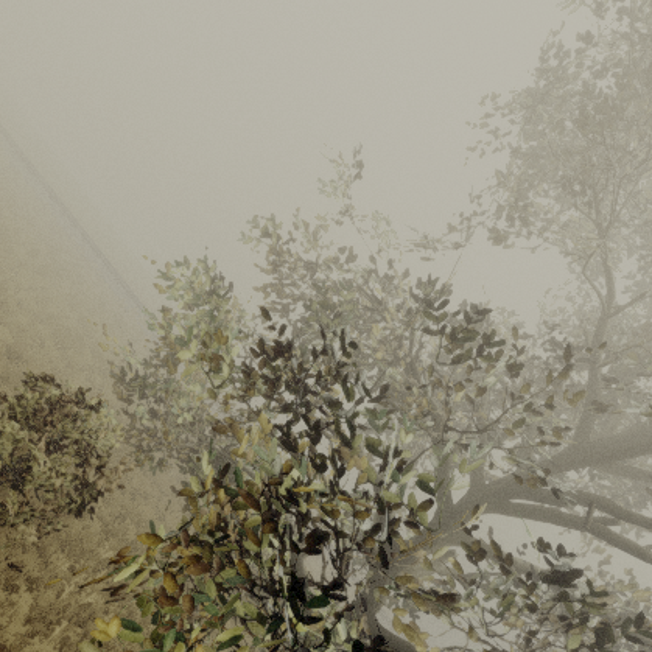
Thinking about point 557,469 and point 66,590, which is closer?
point 66,590

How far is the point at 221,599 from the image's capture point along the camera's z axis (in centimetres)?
392

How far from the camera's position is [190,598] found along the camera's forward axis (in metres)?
3.34

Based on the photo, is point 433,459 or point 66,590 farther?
point 66,590

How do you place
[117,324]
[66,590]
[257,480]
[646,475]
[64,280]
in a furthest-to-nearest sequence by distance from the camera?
[117,324]
[64,280]
[646,475]
[66,590]
[257,480]

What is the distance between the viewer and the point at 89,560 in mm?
8600

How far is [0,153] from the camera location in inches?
1020

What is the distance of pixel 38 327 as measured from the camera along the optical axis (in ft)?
45.6

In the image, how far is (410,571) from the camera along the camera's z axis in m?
9.37

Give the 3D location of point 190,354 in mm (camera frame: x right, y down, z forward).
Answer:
(-1479, 303, 5205)

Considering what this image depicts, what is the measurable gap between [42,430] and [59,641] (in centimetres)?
323

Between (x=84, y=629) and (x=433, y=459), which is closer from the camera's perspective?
(x=433, y=459)

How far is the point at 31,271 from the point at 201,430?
10443 mm

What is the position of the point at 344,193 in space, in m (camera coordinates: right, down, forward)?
(0.32, -2.77, 10.61)

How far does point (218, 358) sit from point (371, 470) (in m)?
2.02

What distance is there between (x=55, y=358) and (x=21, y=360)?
1.60m

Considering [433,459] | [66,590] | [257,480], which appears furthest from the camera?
[66,590]

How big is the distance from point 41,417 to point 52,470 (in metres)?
0.82

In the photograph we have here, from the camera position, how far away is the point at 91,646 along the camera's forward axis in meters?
3.02

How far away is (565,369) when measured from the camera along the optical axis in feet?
18.9

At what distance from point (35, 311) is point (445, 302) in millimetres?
13874
